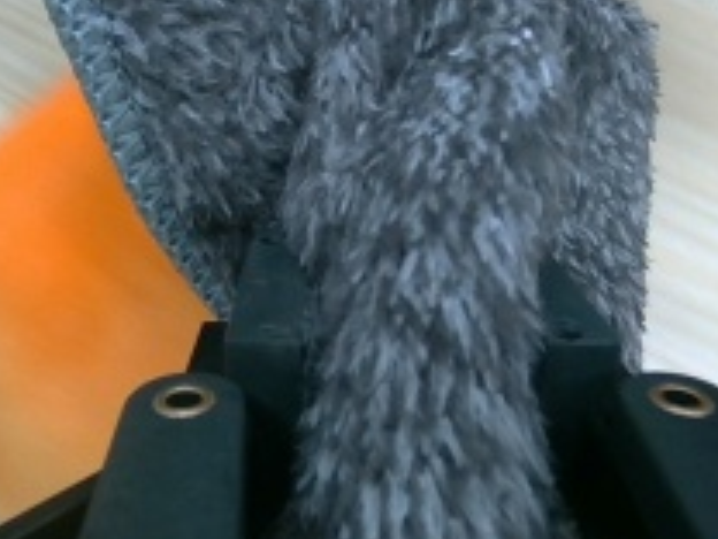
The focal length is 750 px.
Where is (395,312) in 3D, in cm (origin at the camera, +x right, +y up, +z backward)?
(0.4, -0.4, -7.6)

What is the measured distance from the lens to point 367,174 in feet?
0.284

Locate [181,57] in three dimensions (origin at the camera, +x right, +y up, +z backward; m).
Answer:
(-0.023, 0.028, -0.095)

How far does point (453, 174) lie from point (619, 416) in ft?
0.097

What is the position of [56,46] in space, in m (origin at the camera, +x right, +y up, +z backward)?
(-0.116, 0.086, -0.278)

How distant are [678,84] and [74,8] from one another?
27.2 centimetres

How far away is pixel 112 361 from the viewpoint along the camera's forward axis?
4.61 inches

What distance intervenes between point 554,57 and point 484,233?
0.026m

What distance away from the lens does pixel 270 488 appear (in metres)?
0.077

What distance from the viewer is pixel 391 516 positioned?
0.067m

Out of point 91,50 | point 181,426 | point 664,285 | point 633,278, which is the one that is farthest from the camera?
point 664,285

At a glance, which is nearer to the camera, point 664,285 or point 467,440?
point 467,440

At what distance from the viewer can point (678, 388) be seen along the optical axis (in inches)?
2.98

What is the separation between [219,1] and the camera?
0.097 metres

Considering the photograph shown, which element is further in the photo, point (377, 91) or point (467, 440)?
point (377, 91)

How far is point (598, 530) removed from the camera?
75mm

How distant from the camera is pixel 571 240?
4.29 inches

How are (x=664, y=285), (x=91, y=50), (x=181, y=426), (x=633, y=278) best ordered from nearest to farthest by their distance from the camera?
1. (x=181, y=426)
2. (x=91, y=50)
3. (x=633, y=278)
4. (x=664, y=285)

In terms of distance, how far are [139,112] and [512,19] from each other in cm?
4.8

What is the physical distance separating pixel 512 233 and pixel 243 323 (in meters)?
0.030

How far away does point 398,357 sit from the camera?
0.074 metres
